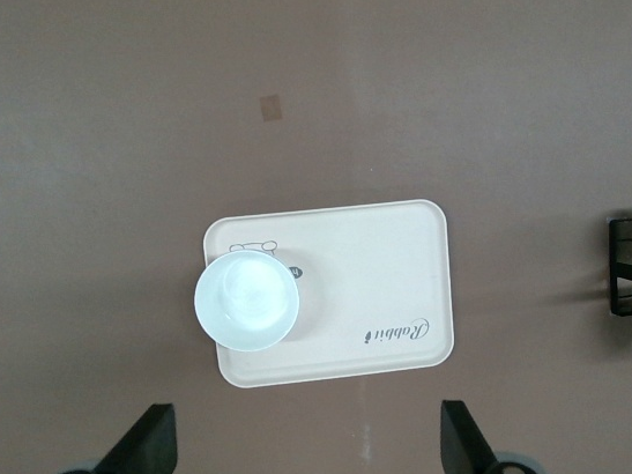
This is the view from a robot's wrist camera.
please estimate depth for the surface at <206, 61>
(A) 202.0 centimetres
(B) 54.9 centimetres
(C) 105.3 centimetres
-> B
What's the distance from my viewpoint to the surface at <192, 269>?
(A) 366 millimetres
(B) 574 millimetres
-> B
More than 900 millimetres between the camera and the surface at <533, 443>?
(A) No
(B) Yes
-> A
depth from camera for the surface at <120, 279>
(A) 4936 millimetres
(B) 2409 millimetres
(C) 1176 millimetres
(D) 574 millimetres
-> D
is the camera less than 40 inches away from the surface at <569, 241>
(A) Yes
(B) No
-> A
